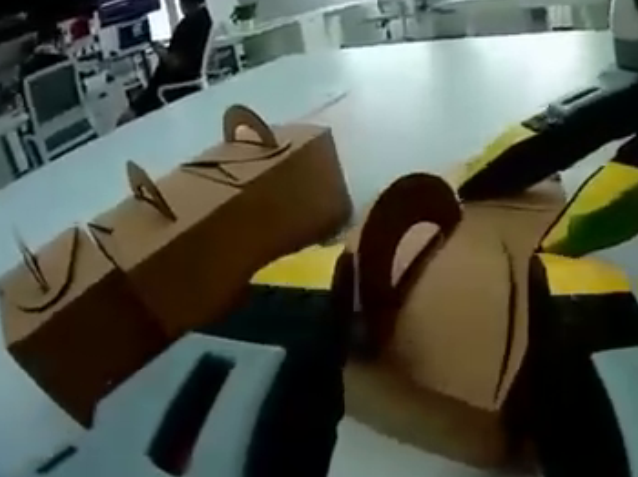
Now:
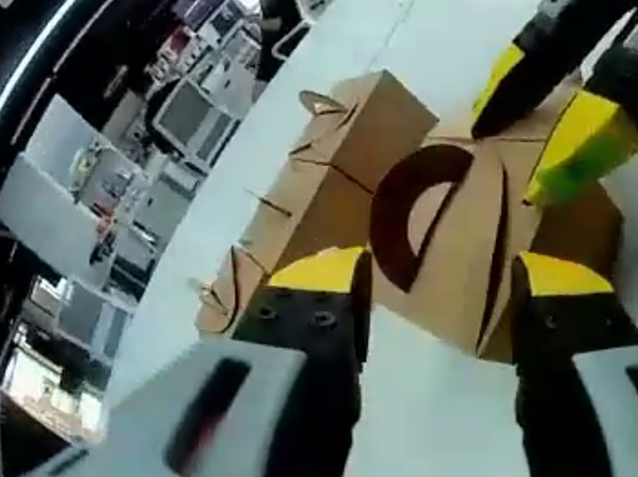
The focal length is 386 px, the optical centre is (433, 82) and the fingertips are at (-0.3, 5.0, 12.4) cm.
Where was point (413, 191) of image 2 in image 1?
[410, 216]
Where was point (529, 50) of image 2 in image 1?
[543, 131]
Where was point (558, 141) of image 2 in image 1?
[589, 195]
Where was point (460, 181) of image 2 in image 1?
[449, 230]
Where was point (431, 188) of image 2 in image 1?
[424, 223]
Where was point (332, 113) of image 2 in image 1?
[253, 145]
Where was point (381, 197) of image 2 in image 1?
[378, 209]
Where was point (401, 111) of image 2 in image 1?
[329, 174]
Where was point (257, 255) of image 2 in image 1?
[112, 246]
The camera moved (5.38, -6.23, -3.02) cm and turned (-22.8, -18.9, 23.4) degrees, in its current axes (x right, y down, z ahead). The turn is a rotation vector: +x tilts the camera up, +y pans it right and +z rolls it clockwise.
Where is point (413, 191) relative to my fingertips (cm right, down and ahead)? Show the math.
In image 1: (410, 216)
Lens distortion: small
Without the rotation = (410, 216) rotated by (22.8, 18.9, -23.4) degrees = (560, 34)
Disparity in y = 34 - 191 = -157 px
Pixels from centre = 34 - 82 = -48 px
Depth = (focal length · move down - pixels from centre · move ahead) / disparity = (386 · (-6.23) - (-48) · (-3.02)) / (-157) = (-2404.78 - 144.96) / (-157) = -2549.74 / (-157) = 16.2 cm
Right of the camera = (x - centre x) · depth / focal length = (413 - 433) · 16.2 / 386 = -0.8 cm
Down from the camera = (y - centre y) · depth / focal length = (191 - 82) · 16.2 / 386 = 4.6 cm
Offset = (right, down, depth) - fingertips = (-0.8, 4.6, 16.2) - (-0.3, 5.0, 12.4) = (-0.5, -0.4, 3.8) cm
Between the fingers? no
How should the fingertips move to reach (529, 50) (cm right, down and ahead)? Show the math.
In image 1: (543, 131)
Lens distortion: small
Without the rotation = (543, 131) rotated by (22.8, 18.9, -23.4) degrees = (689, -120)
Disparity in y = -120 - 50 = -170 px
Pixels from centre = -120 - 82 = -202 px
Depth = (focal length · move down - pixels from centre · move ahead) / disparity = (386 · (-6.23) - (-202) · (-3.02)) / (-170) = (-2404.78 - 610.04) / (-170) = -3014.82 / (-170) = 17.7 cm
Right of the camera = (x - centre x) · depth / focal length = (529 - 433) · 17.7 / 386 = 4.4 cm
Down from the camera = (y - centre y) · depth / focal length = (50 - 82) · 17.7 / 386 = -1.5 cm
Offset = (right, down, depth) - fingertips = (4.4, -1.5, 17.7) - (-0.3, 5.0, 12.4) = (4.7, -6.5, 5.3) cm
Between the fingers? no
